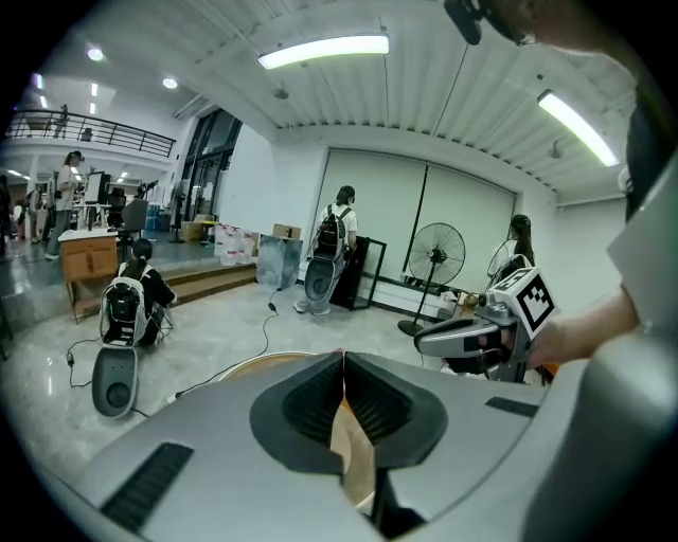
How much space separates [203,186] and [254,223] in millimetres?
2915

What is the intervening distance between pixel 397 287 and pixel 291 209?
2.258 m

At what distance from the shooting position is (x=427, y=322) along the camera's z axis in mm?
2337

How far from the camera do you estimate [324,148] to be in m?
2.401

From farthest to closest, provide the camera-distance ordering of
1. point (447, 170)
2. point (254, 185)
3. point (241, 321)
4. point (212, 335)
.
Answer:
1. point (254, 185)
2. point (447, 170)
3. point (241, 321)
4. point (212, 335)

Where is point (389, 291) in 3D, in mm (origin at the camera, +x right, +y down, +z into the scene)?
(768, 328, 2488)

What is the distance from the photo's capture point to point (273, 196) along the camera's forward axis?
272.3 cm

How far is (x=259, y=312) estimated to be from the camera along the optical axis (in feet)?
5.446

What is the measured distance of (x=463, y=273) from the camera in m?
2.309

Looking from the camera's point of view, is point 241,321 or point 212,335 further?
point 241,321

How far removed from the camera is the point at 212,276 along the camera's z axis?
6.403ft

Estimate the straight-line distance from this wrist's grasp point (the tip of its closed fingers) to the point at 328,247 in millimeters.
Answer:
1527

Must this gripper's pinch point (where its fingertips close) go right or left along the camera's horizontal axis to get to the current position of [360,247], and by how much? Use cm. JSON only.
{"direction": "right", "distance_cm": 25.7}

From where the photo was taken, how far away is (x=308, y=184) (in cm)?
254.8

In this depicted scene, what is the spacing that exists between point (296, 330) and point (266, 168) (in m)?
3.051

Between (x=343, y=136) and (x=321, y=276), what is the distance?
2.401 meters

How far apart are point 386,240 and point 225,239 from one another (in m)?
2.676

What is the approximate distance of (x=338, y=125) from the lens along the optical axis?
2166mm

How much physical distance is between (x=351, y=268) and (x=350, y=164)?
1.841 meters

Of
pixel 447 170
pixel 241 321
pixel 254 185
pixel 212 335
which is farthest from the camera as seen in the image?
pixel 254 185

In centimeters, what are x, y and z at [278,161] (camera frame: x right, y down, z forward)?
(-121.5, -211.6, 260.4)

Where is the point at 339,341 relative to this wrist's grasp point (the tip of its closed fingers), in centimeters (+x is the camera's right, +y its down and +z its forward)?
(-2.6, 65.2, 141.5)

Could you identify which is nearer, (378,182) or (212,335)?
(212,335)

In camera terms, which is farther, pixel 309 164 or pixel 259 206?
pixel 259 206

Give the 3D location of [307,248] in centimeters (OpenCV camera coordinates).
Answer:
(-60.9, -41.8, 284.7)

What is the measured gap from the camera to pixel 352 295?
2289 mm

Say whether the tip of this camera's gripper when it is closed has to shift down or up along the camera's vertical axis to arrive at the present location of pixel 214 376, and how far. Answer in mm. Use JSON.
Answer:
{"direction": "down", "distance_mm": 635}
